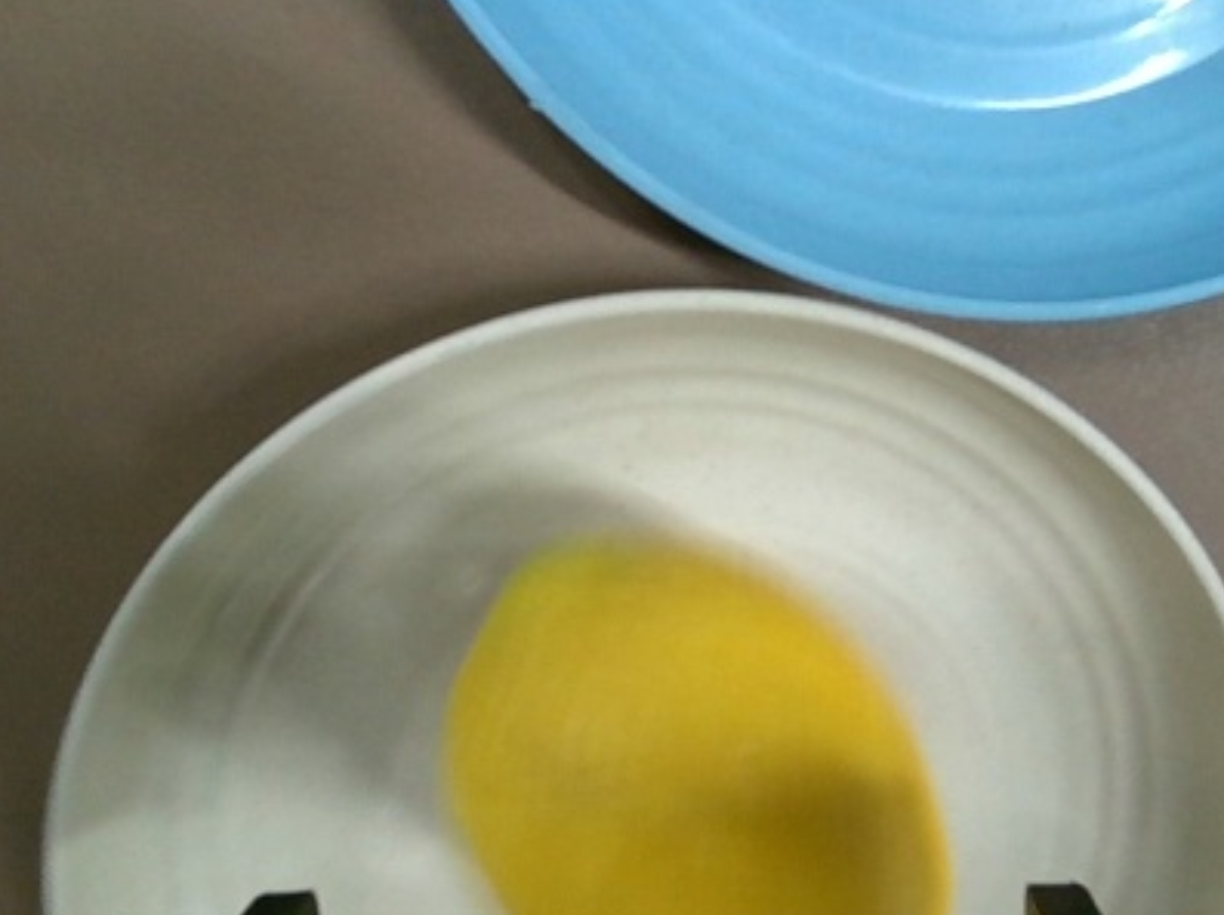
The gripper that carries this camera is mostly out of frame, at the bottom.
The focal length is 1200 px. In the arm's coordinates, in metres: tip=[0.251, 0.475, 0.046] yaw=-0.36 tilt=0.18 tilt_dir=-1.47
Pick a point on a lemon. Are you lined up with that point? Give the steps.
Lemon: pixel (704, 805)
Where the gripper would land: (672, 767)
Error right in the image ≈ 0.005 m
Error up in the image ≈ -0.008 m
Image right, in the arm's axes = (cos(yaw), sin(yaw)) = (cos(-0.36), sin(-0.36)) = (0.936, -0.352)
Image up, in the arm's axes = (-sin(yaw), cos(yaw)) = (0.352, 0.936)
Move = error right × image right + error up × image up = 0.005 × (0.936, -0.352) + (-0.008) × (0.352, 0.936) = (0.002, -0.009) m
Goal = tip + move = (0.251, 0.475) + (0.002, -0.009) = (0.253, 0.466) m
Length of the move = √(0.002² + (-0.009)²) = 0.009 m
Lined up (within 0.02 m)? 0.009 < 0.02, so yes
